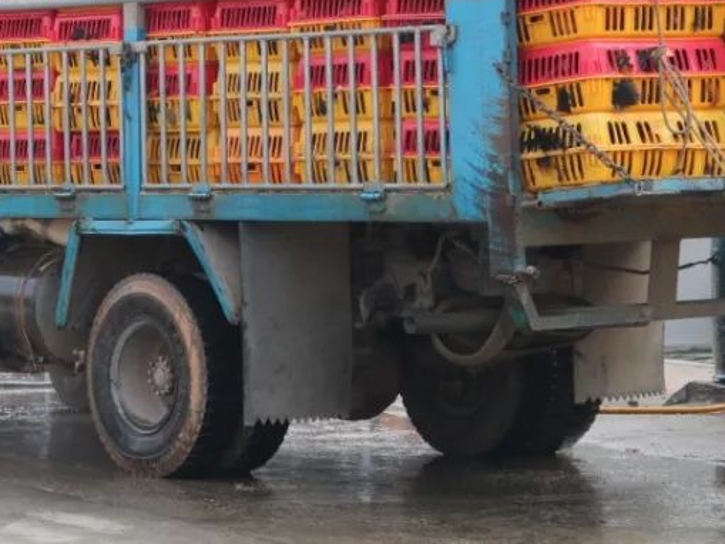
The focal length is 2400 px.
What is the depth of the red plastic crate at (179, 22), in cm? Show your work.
Opposite edges: (145, 22), (212, 17)
True size ≈ 27.3 cm
Apparent size = √((212 − 145)² + (22 − 17)²) = 67 px
Depth = focal length × true size ÷ apparent size = 2400 × 27.3 ÷ 67 = 977.9 cm
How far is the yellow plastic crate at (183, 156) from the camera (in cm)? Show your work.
Opposite edges: (146, 167), (212, 167)
True size ≈ 26.4 cm
Apparent size = 212 − 146 = 66 px
Depth = focal length × true size ÷ apparent size = 2400 × 26.4 ÷ 66 = 960.0 cm
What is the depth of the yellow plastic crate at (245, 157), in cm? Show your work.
Opposite edges: (208, 157), (289, 157)
True size ≈ 30.9 cm
Apparent size = 289 − 208 = 81 px
Depth = focal length × true size ÷ apparent size = 2400 × 30.9 ÷ 81 = 915.6 cm
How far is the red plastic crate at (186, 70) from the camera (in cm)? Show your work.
Opposite edges: (146, 70), (216, 69)
True size ≈ 28.2 cm
Apparent size = √((216 − 146)² + (70 − 69)²) = 70 px
Depth = focal length × true size ÷ apparent size = 2400 × 28.2 ÷ 70 = 966.9 cm
